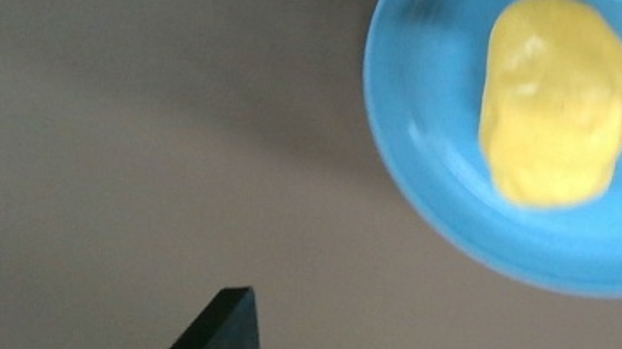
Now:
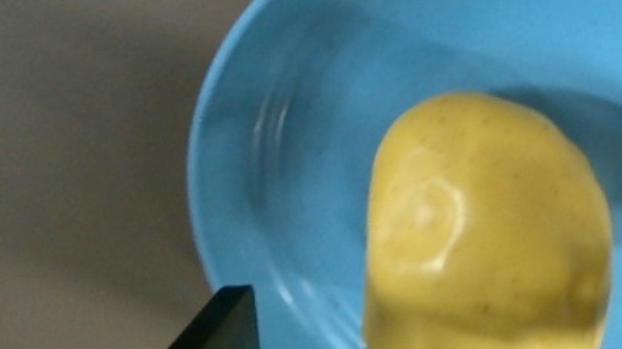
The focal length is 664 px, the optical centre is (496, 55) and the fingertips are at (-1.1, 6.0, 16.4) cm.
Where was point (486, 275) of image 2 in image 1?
[562, 90]
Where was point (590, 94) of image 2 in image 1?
[619, 0]
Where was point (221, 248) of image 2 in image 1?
[382, 108]
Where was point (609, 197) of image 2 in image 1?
out of view
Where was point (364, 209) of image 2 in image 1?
[483, 65]
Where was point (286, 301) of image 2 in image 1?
[417, 144]
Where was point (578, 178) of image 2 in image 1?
[614, 43]
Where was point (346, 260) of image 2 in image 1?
[456, 115]
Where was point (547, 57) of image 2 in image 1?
out of view
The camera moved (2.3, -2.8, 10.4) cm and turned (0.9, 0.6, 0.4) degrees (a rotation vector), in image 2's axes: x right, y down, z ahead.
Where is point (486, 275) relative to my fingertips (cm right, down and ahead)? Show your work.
Match in image 1: (562, 90)
Lens distortion: small
Corrected for the turn = (562, 90) rotated by (-0.9, -0.6, -0.4) degrees = (555, 100)
Shift in y = 100 − 275 = -175 px
Pixels from centre = 100 − 55 = 45 px
Depth = (focal length × move down − pixels from centre × move ahead) / shift = (664 × (-2.8) − 45 × 10.4) / (-175) = (-1859.2 − 468) / (-175) = -2327.2 / (-175) = 13.3 cm
Right of the camera = (x − centre x) × depth / focal length = (486 − 496) × 13.3 / 664 = -0.2 cm
Down from the camera = (y − centre y) × depth / focal length = (275 − 55) × 13.3 / 664 = 4.4 cm
From the fingertips = (right, down, depth) − fingertips = (-0.2, 4.4, 13.3) − (-1.1, 6.0, 16.4) = (0.9, -1.6, -3.1) cm
Would the fingertips close on that exact spot? no
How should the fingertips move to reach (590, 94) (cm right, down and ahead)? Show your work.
Match in image 1: (619, 0)
Lens distortion: small
Corrected for the turn = (619, 0) rotated by (-0.9, -0.6, -0.4) degrees = (611, 10)
Shift in y = 10 − 94 = -84 px
Pixels from centre = 10 − 55 = -45 px
Depth = (focal length × move down − pixels from centre × move ahead) / shift = (664 × (-2.8) − (-45) × 10.4) / (-84) = (-1859.2 − (-468)) / (-84) = -1391.2 / (-84) = 16.6 cm
Right of the camera = (x − centre x) × depth / focal length = (590 − 496) × 16.6 / 664 = 2.4 cm
Down from the camera = (y − centre y) × depth / focal length = (94 − 55) × 16.6 / 664 = 1.0 cm
From the fingertips = (right, down, depth) − fingertips = (2.4, 1.0, 16.6) − (-1.1, 6.0, 16.4) = (3.5, -5.0, 0.2) cm
Would the fingertips close on that exact spot? no
